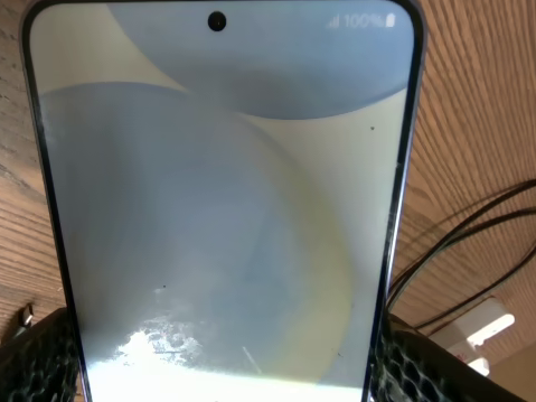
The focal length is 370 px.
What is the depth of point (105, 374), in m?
0.093
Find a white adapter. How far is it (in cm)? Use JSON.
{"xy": [489, 318], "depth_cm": 42.7}
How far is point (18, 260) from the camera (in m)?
0.180
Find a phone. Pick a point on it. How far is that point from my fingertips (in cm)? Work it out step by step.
Where the fingertips would meet: at (229, 329), depth ≈ 9.5 cm
Phone: at (223, 109), depth ≈ 7.1 cm
Ahead = object depth - fingertip depth = 7.1 - 9.5 = -2.4 cm
Right of the fingertips ≈ -0.1 cm
Down from the fingertips ≈ -5.2 cm
Straight-line distance = √(ahead² + right² + down²) = √((-2.4)² + (-0.1)² + (-5.2)²) = 5.7 cm
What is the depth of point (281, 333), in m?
0.087
